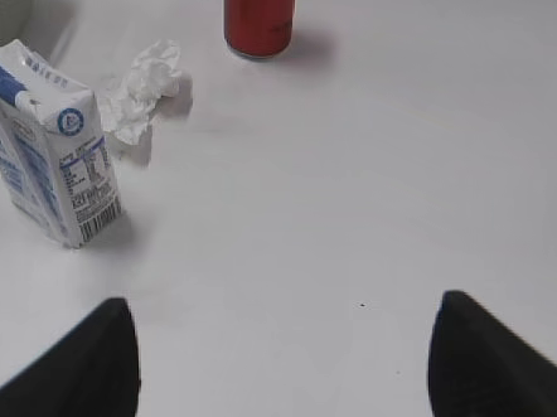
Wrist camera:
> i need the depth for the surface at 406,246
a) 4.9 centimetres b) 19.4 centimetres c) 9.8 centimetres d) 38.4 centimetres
d
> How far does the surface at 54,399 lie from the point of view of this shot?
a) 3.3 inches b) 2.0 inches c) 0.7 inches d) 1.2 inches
a
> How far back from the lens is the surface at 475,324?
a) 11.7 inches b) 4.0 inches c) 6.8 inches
b
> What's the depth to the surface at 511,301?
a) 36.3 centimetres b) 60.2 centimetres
a
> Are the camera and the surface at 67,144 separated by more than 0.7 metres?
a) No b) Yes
a
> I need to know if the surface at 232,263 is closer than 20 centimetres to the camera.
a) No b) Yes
a
